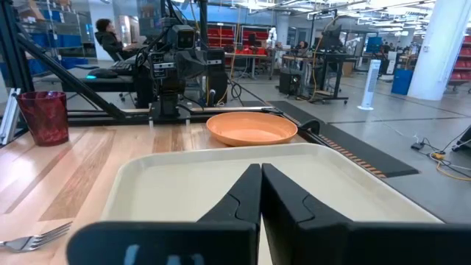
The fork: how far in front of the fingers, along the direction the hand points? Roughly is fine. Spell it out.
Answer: one hundred thirty-five millimetres
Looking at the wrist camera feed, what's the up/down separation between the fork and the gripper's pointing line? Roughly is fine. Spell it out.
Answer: down: one hundred seventy-eight millimetres
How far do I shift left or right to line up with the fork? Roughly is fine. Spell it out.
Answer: left: two hundred eighty millimetres
